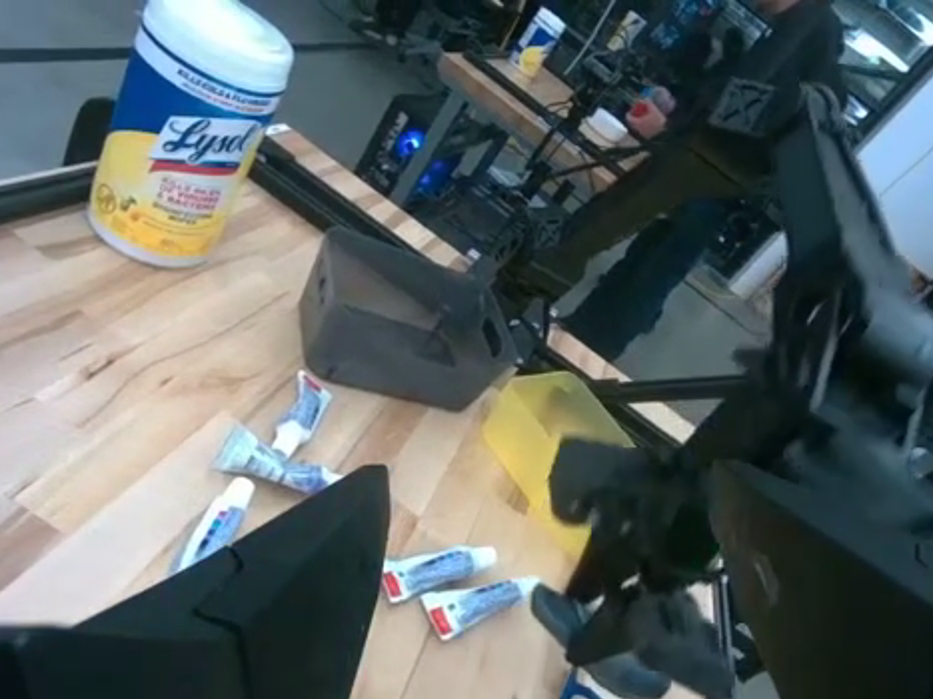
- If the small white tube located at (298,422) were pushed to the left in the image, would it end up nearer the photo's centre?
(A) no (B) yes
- (A) no
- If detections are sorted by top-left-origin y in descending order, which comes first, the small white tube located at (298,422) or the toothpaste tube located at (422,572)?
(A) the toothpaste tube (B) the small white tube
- (A) the toothpaste tube
